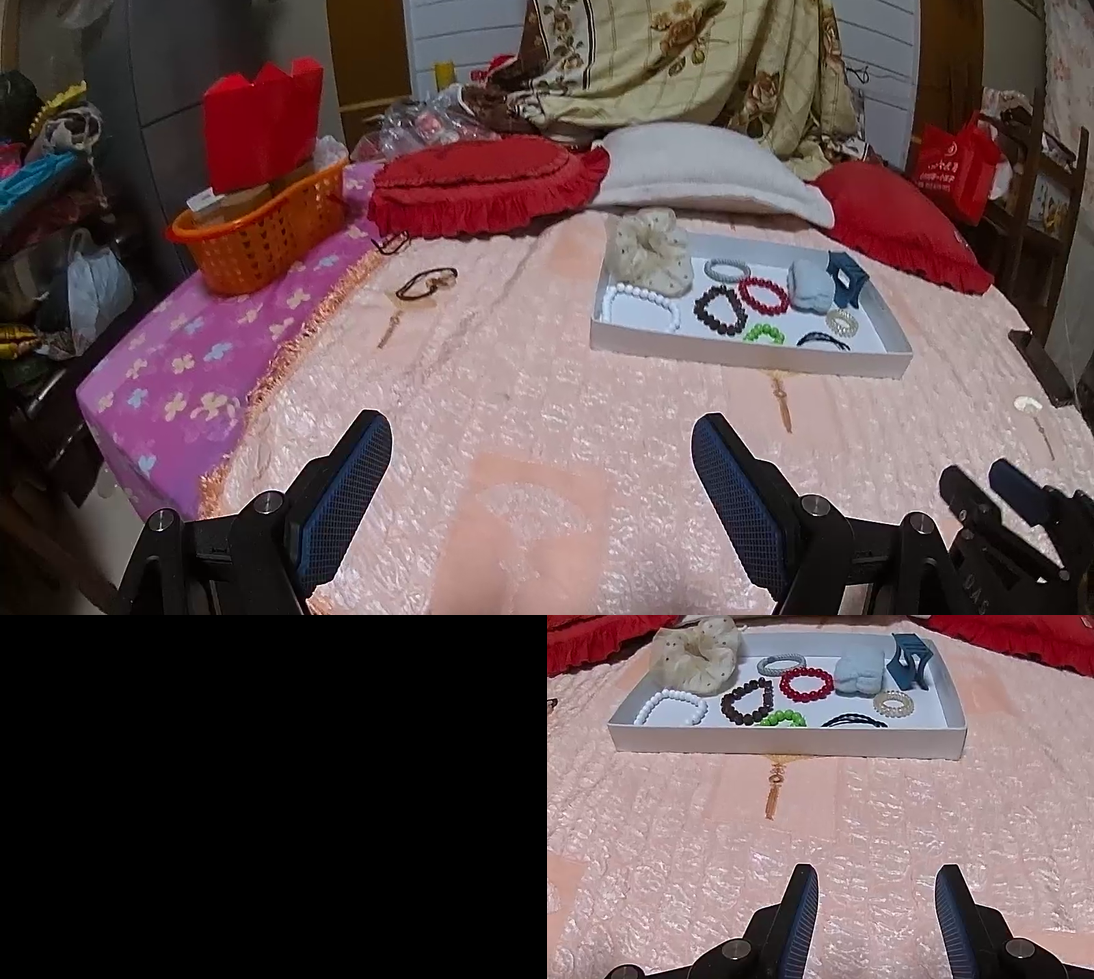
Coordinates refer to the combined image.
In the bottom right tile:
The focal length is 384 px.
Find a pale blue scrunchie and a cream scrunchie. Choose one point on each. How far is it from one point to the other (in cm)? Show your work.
Pale blue scrunchie: at (863, 672), depth: about 38.5 cm
Cream scrunchie: at (698, 654), depth: about 41.1 cm
Offset in the image plane: about 20.3 cm
Depth offset = 41.1 - 38.5 = 2.6 cm
Distance = sqrt(offset in the image plane^2 + depth offset^2) = sqrt(20.3^2 + 2.6^2) = 20.5 cm
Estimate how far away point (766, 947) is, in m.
0.078
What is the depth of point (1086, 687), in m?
0.477
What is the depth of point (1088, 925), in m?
0.214
